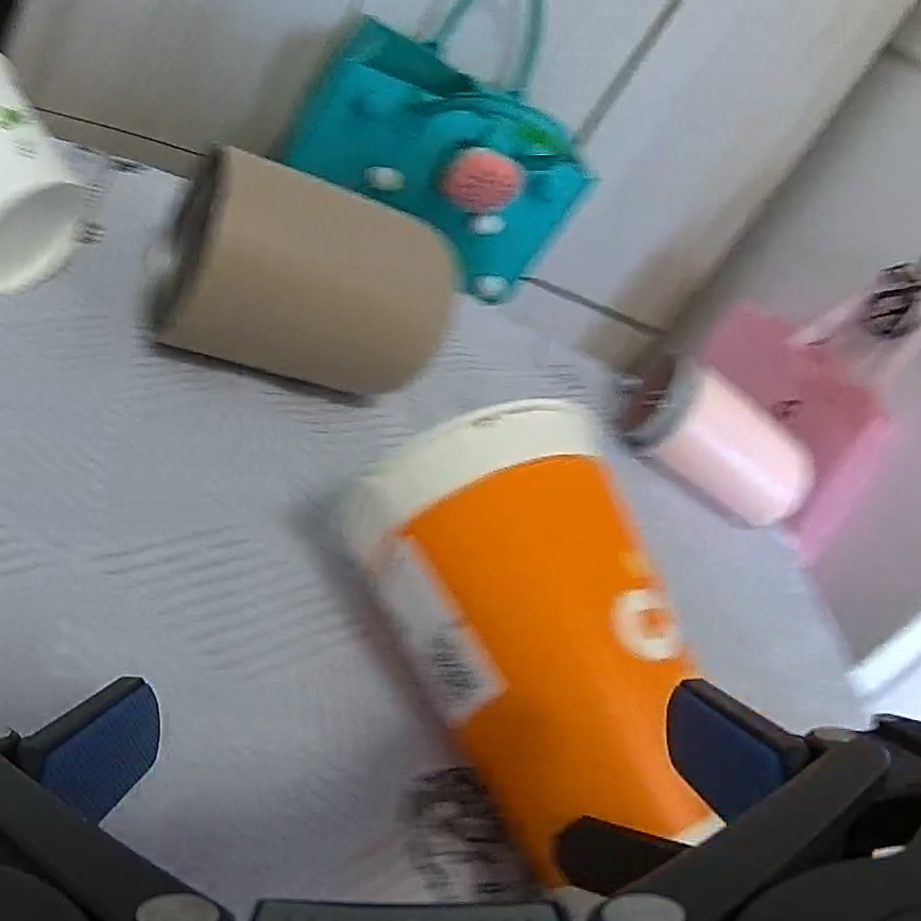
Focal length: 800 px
- What does the orange cup at (498, 547) measure across in cm? Format: JSON
- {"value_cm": 6.8}
- how long the orange cup at (498, 547) is in cm? Format: JSON
- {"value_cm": 11.1}
- What distance is the orange cup at (498, 547) from the camera at in cm? Format: JSON
- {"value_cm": 19.9}
